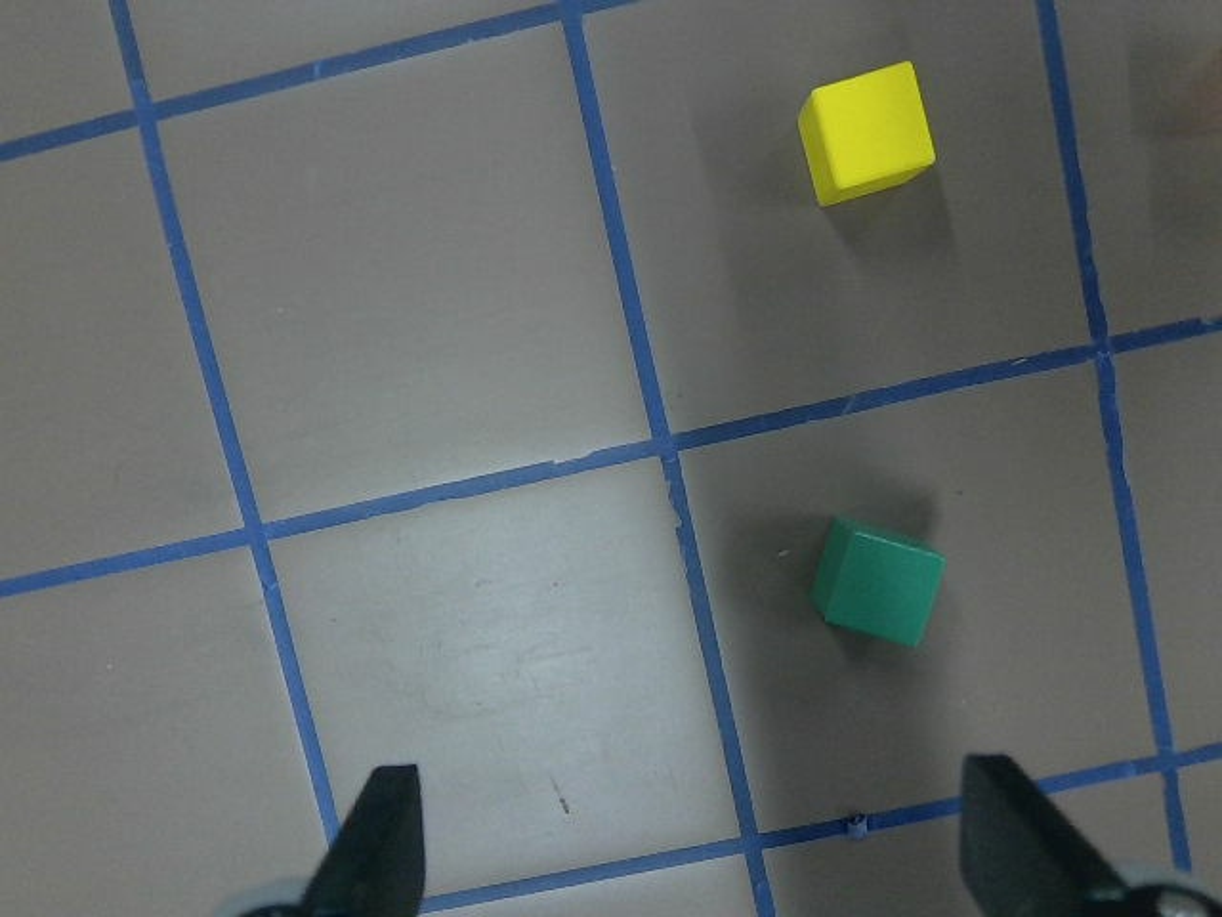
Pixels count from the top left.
Q: To get the yellow cube seen at (863, 125) out of the picture by the shortest sideways route, do I slide it left or right?
A: Right.
Q: Assuming x increases rightward, does the green cube seen at (875, 581) have a smaller x-coordinate than the image's centre pixel?
A: No.
Q: Would the test x < width / 2 evaluate to true for the yellow cube seen at (863, 125)?
A: No.
Q: If the image were displayed upside down on a monitor, which of the yellow cube seen at (863, 125) or the green cube seen at (875, 581) would a viewer see further down the screen?
A: The yellow cube.
